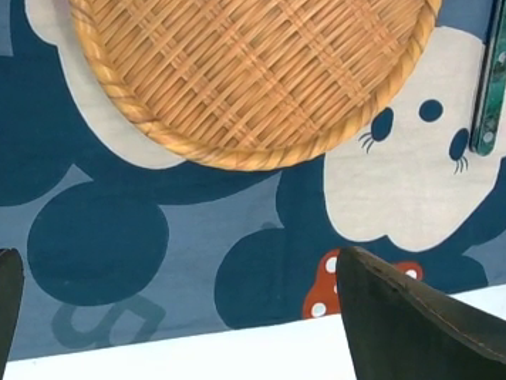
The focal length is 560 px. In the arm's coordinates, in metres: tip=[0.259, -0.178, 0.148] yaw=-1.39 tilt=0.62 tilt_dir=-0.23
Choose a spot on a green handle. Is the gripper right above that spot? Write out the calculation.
Green handle: pixel (499, 54)
Where the gripper would land: (106, 151)
Error right in the image ≈ 0.217 m
Error up in the image ≈ 0.041 m
Image right, in the arm's axes = (cos(yaw), sin(yaw)) = (cos(-1.39), sin(-1.39)) = (0.180, -0.984)
Image up, in the arm's axes = (-sin(yaw), cos(yaw)) = (0.984, 0.180)
Move = error right · image right + error up · image up = 0.217 · (0.180, -0.984) + 0.041 · (0.984, 0.180) = (0.079, -0.206) m
Goal = tip + move = (0.259, -0.178) + (0.079, -0.206) = (0.338, -0.384) m
Length of the move = √(0.079² + (-0.206)²) = 0.221 m
Lined up (within 0.02 m)? 0.221 ≥ 0.02, so no
